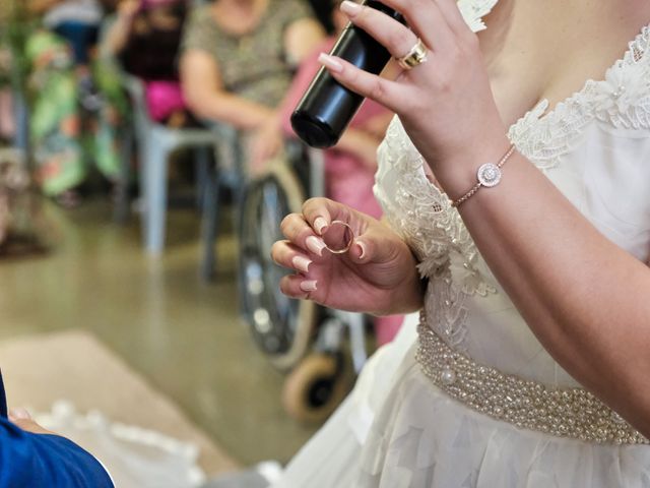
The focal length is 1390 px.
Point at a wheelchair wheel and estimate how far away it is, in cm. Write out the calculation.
Location: (265, 276)
Endpoints: (265, 176), (281, 369)
Size in the image = √((281 - 265)² + (369 - 176)²) = 194 px
Physical size ≈ 56.7 cm
Depth = focal length · physical size / size in the image = 1390 · 56.7 / 194 = 406.3 cm
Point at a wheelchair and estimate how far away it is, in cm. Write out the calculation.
Location: (285, 316)
Endpoints: (271, 166), (320, 420)
Size in the image = √((320 - 271)² + (420 - 166)²) = 259 px
Physical size ≈ 72.3 cm
Depth = focal length · physical size / size in the image = 1390 · 72.3 / 259 = 388.0 cm
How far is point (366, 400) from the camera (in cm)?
244.8
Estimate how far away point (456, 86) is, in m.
1.926
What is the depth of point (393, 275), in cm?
221.4
